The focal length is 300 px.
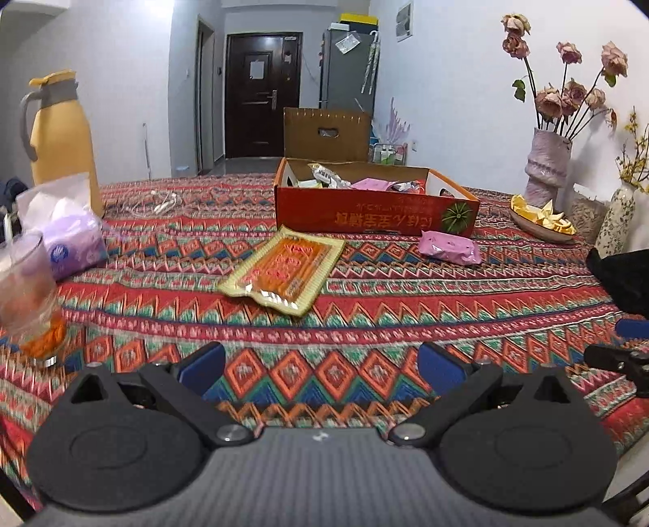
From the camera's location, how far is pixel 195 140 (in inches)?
123.94

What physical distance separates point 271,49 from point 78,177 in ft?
15.449

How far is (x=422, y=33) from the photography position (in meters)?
1.518

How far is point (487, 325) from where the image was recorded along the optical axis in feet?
0.935

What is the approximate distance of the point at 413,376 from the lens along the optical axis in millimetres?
228

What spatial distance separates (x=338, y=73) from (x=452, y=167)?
1937mm

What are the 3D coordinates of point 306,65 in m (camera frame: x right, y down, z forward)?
(-0.254, -3.163, 3.908)

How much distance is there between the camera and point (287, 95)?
4.159 m

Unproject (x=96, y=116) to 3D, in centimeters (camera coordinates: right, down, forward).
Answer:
(-219.9, -149.6, 205.3)

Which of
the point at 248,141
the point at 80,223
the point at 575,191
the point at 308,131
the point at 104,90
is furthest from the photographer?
the point at 248,141

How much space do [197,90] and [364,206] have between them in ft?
11.854

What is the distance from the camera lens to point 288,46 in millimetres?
3707

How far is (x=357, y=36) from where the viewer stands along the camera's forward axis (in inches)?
94.33

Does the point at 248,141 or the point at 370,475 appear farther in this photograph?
the point at 248,141

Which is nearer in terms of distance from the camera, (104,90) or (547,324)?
(547,324)

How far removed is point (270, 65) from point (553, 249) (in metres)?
4.760

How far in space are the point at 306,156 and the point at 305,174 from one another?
2.354 feet

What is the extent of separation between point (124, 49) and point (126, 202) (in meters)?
2.663

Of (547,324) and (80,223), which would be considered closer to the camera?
(547,324)

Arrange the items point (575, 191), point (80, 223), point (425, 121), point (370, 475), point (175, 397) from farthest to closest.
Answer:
1. point (425, 121)
2. point (575, 191)
3. point (80, 223)
4. point (175, 397)
5. point (370, 475)

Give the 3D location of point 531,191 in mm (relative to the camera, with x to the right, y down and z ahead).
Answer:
(600, -225, 699)

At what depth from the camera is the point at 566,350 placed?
0.804 ft

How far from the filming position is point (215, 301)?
29.7cm
